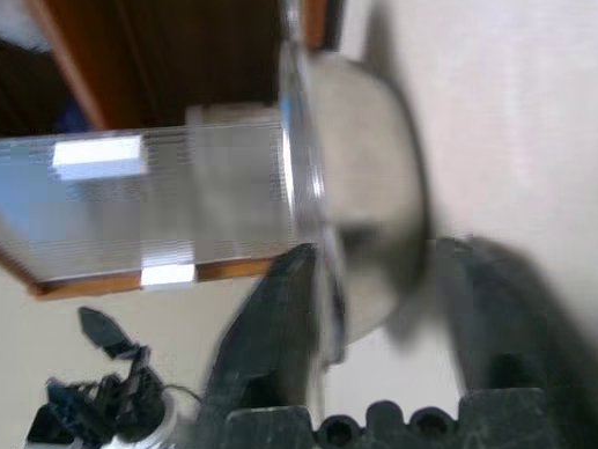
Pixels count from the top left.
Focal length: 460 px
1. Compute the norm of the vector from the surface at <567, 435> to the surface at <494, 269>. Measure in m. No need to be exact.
About 0.04 metres apart.
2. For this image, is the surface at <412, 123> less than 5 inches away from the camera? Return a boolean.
False
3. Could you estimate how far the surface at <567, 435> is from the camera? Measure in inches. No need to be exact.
Roughly 3 inches.
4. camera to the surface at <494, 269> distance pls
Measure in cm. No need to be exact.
It's about 9 centimetres away.
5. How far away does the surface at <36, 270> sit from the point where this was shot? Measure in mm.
It's roughly 539 millimetres from the lens.
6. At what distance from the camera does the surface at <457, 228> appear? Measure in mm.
Around 154 millimetres.
